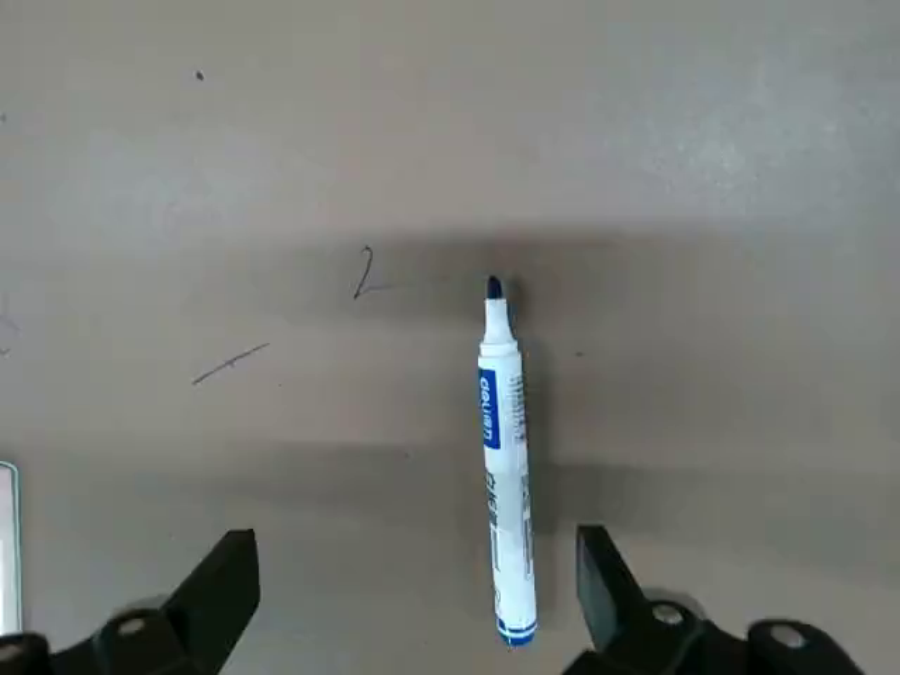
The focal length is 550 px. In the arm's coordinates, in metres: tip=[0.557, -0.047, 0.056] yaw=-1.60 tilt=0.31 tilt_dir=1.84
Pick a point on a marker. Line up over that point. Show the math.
Marker: at (506, 492)
Spot straight below the gripper: (469, 457)
Error right in the image ≈ 0.019 m
Error up in the image ≈ 0.001 m
Image right, in the arm's axes = (cos(yaw), sin(yaw)) = (cos(-1.60), sin(-1.60)) = (-0.029, -1.000)
Image up, in the arm's axes = (-sin(yaw), cos(yaw)) = (1.000, -0.029)
Move = error right * image right + error up * image up = 0.019 * (-0.029, -1.000) + 0.001 * (1.000, -0.029) = (0.000, -0.019) m
Target = tip + move = (0.557, -0.047) + (0.000, -0.019) = (0.557, -0.066) m
Length of the move = sqrt(0.000^2 + (-0.019)^2) = 0.019 m
Lined up to begin with (within 0.02 m)? 0.019 < 0.02, so yes
